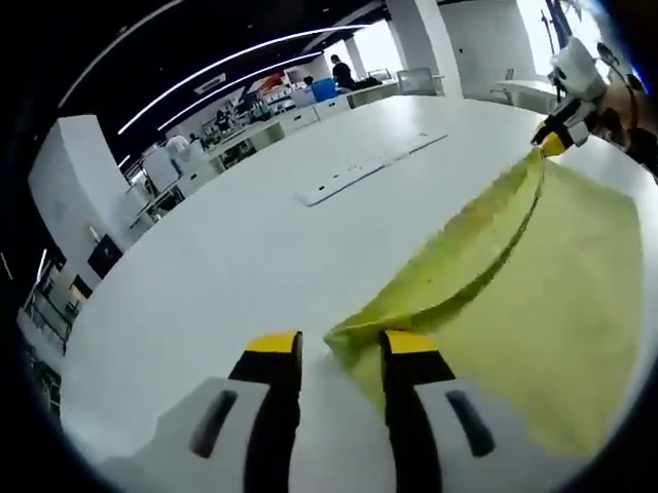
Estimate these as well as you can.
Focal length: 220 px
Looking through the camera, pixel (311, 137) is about 59.9 cm away.
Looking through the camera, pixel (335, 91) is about 202.1 cm away.
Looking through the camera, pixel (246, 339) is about 15.4 cm away.
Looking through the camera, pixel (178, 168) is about 152.1 cm away.
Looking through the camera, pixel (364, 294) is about 15.4 cm away.
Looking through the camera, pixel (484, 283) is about 12.5 cm away.
